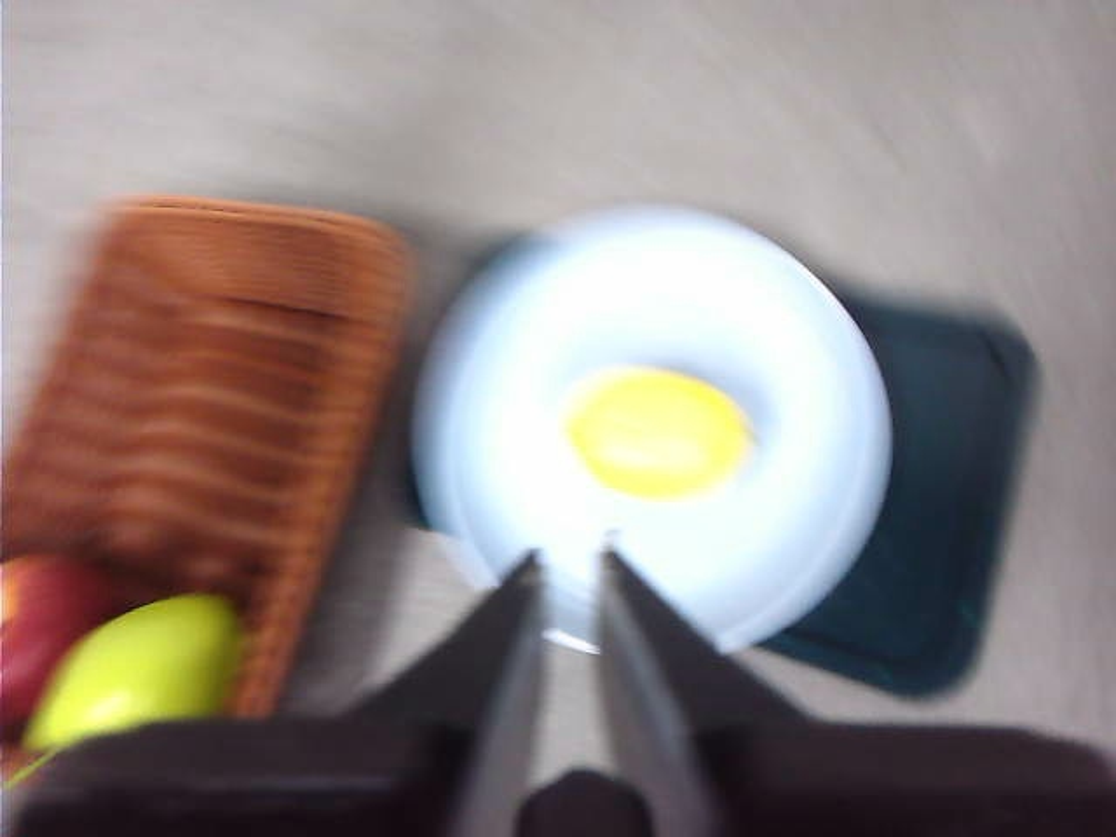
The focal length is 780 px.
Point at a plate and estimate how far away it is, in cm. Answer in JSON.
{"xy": [508, 347], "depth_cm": 38.4}
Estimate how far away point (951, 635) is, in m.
0.31
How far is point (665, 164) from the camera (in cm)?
41.9
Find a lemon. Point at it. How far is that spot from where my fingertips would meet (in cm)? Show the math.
Where the fingertips would meet: pixel (578, 604), depth ≈ 12.3 cm
Lemon: pixel (658, 431), depth ≈ 31.4 cm
Forward = object depth - fingertip depth = 31.4 - 12.3 = 19.1 cm
Right of the fingertips ≈ 3.4 cm
Down from the fingertips ≈ -2.3 cm
Straight-line distance = √(forward² + right² + down²) = √(19.1² + 3.4² + (-2.3)²) = 19.5 cm
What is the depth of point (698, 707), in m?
0.08
